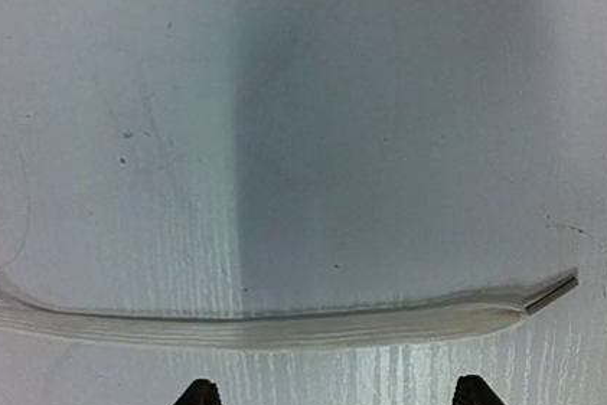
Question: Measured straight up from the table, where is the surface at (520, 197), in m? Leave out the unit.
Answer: 0.000

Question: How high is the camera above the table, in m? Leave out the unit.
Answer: 0.132

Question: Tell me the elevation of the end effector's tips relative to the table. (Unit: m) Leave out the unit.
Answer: 0.046

